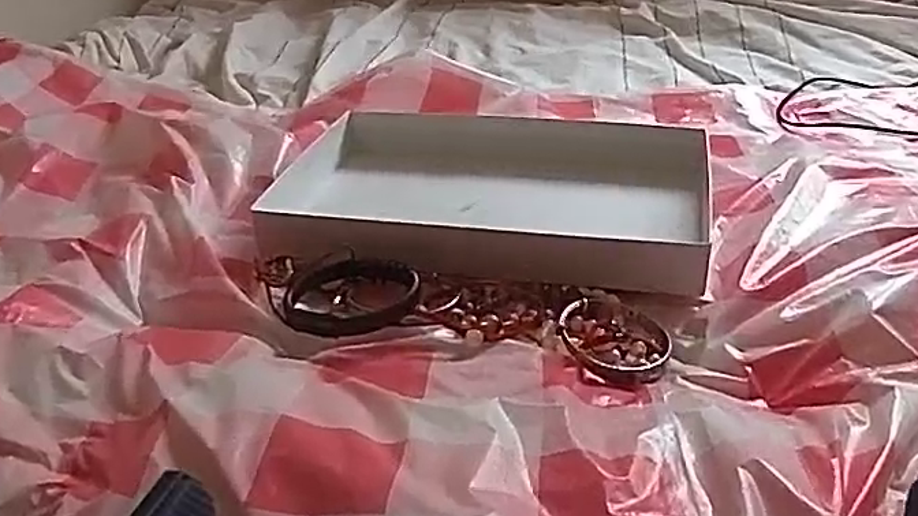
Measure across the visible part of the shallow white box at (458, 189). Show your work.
Actual span: about 30.7 cm
Edges: (282, 173), (709, 214)
Apparent span = sqrt((709 - 282)^2 + (214 - 173)^2) = 429 px
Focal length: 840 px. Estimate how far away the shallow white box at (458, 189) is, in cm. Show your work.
Distance = focal length * actual span / apparent span = 840 * 30.7 / 429 = 60.1 cm
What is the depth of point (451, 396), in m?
0.389
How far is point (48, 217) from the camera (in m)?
0.553
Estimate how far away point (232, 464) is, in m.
0.313
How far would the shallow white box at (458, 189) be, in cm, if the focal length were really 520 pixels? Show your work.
Distance = focal length * actual span / apparent span = 520 * 30.7 / 429 = 37.2 cm
